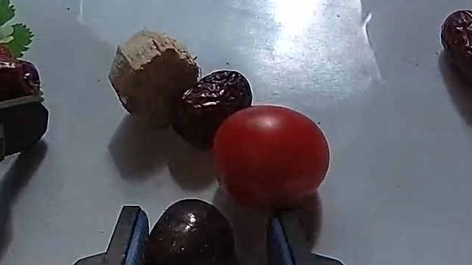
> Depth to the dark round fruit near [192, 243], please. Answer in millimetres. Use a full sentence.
The range from the camera to the dark round fruit near [192, 243] is 108 millimetres.
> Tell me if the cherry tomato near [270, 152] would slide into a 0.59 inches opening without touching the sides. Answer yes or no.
no
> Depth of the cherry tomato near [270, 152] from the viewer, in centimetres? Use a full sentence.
The range from the camera to the cherry tomato near [270, 152] is 11.4 centimetres.
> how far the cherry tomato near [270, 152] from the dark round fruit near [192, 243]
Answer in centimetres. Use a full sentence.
The direct distance between the cherry tomato near [270, 152] and the dark round fruit near [192, 243] works out to 3.0 centimetres.
